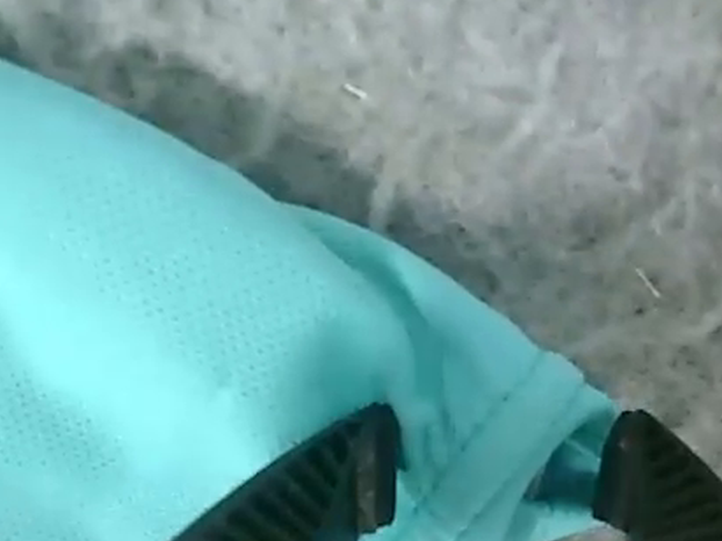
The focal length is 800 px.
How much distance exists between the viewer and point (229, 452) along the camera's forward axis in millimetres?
131

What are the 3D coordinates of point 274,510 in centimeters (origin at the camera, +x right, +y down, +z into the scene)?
(-1.1, 3.1, 10.5)

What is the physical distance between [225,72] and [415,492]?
7.3 centimetres

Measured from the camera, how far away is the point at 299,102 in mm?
122

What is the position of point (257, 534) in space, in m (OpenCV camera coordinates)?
(-0.013, 0.033, 0.100)

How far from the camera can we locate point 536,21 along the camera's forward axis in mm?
115

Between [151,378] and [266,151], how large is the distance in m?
0.040

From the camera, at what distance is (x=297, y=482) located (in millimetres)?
111

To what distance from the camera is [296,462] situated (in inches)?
4.53

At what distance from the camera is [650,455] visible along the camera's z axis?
112mm

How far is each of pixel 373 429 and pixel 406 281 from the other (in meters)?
0.023

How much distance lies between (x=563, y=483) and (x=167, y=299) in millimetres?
71

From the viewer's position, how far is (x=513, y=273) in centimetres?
12.9

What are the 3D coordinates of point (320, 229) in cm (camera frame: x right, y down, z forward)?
(-0.6, -0.6, 12.3)

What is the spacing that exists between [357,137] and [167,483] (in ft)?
0.215

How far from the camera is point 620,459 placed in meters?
0.114

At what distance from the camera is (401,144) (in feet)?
0.404

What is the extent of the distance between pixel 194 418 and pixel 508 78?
72 millimetres
